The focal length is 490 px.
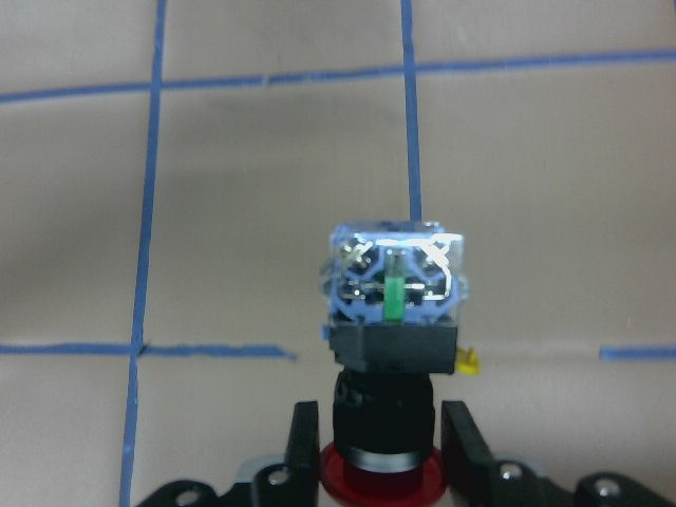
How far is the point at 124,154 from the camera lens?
0.486 m

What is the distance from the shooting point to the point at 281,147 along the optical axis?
472 mm

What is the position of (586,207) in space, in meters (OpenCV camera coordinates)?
(0.215, -0.040, 0.431)

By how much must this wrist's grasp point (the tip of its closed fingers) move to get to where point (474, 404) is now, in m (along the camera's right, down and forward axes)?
(0.095, 0.064, 0.235)

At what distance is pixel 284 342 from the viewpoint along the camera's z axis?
1.386 ft

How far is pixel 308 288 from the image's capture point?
17.08 inches

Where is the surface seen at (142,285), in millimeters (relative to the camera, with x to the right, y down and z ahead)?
(-184, 30, 448)

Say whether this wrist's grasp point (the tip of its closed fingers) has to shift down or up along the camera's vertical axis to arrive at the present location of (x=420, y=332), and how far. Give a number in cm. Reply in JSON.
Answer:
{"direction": "up", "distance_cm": 3.8}

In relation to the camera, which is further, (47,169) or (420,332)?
(47,169)

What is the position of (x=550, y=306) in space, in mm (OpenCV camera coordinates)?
(175, 46, 411)

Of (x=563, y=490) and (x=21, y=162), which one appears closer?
(x=563, y=490)

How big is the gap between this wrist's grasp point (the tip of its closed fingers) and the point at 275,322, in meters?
0.277

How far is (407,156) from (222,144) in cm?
18.1

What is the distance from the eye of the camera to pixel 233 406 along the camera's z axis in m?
0.412

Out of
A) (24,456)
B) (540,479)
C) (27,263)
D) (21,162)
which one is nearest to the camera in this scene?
(540,479)

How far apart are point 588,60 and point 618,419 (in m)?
0.322

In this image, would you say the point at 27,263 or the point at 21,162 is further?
the point at 21,162

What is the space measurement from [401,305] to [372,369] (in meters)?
0.018

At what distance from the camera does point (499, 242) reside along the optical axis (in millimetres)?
429

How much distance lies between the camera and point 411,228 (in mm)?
138

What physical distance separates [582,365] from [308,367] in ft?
0.736

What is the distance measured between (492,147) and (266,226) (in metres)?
0.222

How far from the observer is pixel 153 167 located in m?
0.478

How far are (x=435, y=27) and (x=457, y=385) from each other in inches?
13.63

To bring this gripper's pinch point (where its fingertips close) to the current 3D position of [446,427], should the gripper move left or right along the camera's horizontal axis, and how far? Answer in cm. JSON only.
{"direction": "right", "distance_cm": 1.9}

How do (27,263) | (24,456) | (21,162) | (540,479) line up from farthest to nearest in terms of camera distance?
1. (21,162)
2. (27,263)
3. (24,456)
4. (540,479)

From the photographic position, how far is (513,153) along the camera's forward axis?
17.72 inches
